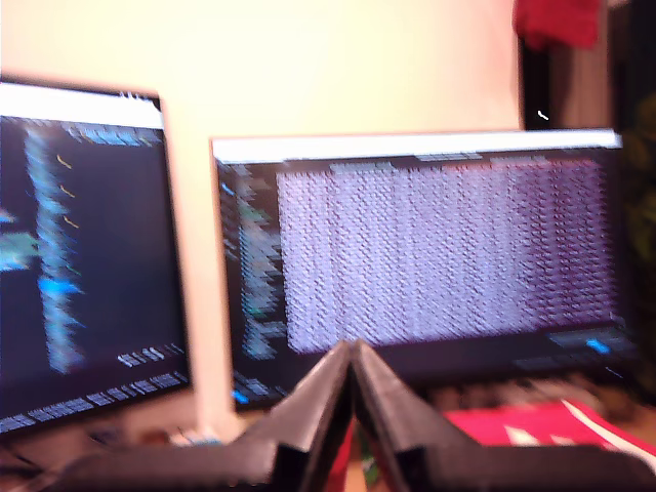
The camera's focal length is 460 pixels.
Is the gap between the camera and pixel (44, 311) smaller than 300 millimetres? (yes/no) no
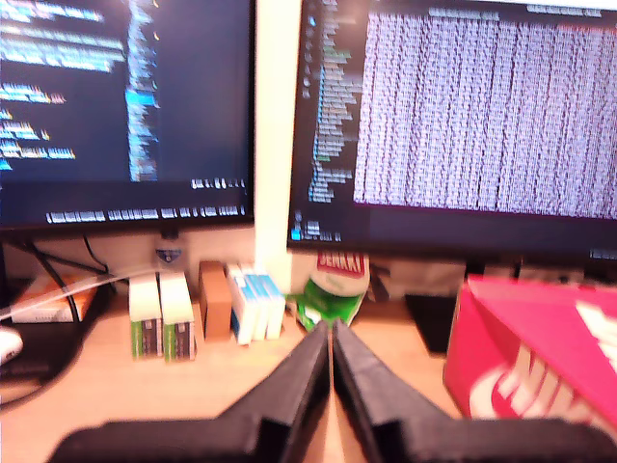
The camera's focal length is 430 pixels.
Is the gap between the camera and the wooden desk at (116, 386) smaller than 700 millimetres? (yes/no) yes
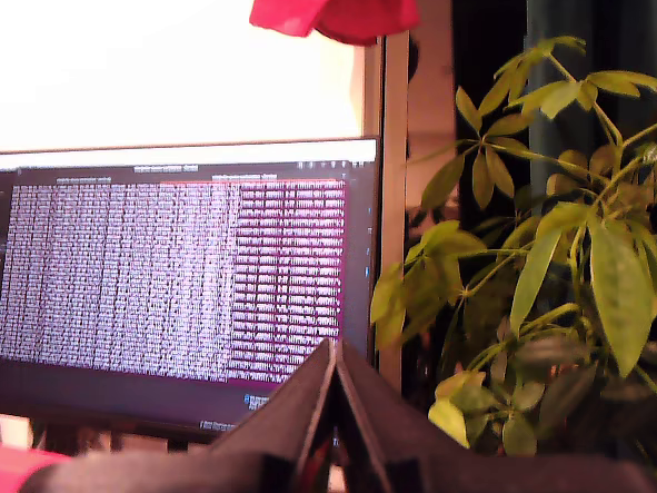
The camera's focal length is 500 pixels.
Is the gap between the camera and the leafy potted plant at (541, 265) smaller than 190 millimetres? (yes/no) no
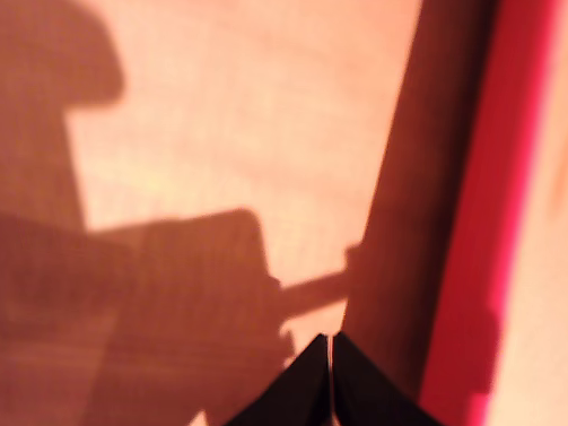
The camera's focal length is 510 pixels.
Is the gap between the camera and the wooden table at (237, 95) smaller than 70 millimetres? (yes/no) no
